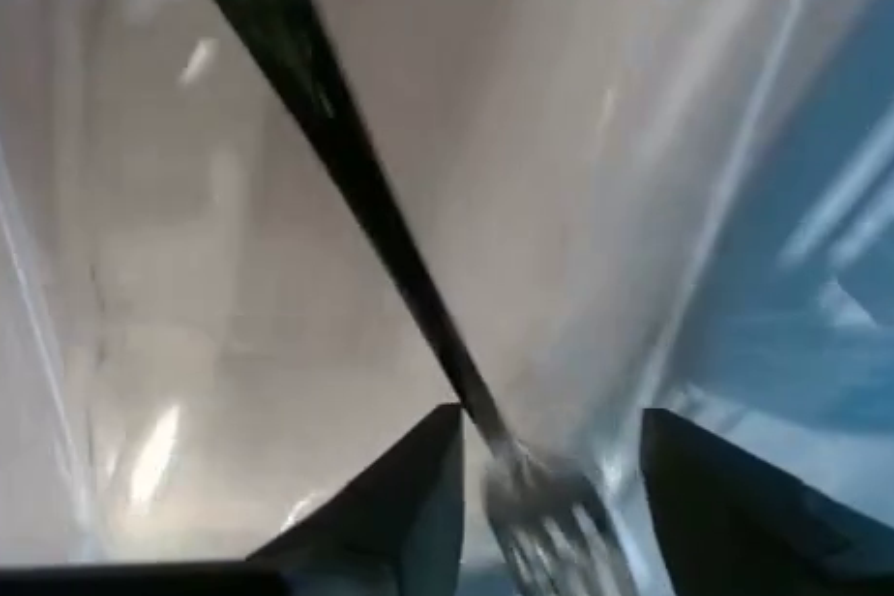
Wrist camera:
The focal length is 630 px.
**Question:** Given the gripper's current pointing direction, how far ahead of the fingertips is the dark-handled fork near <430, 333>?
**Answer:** About 0.036 m.

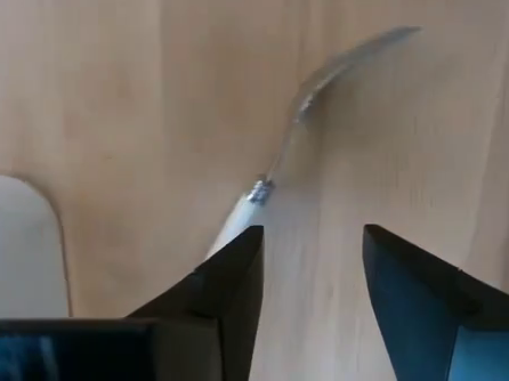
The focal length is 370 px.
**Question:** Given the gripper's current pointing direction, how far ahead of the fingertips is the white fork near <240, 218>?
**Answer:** About 0.046 m.

